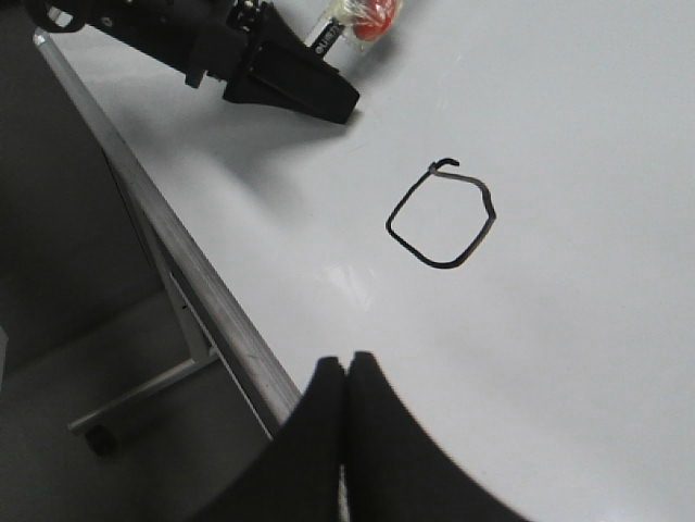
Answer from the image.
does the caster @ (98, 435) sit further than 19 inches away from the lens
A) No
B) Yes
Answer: B
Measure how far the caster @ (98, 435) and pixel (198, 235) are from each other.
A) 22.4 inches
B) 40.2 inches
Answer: B
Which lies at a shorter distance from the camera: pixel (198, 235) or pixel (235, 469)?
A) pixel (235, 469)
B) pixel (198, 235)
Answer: B
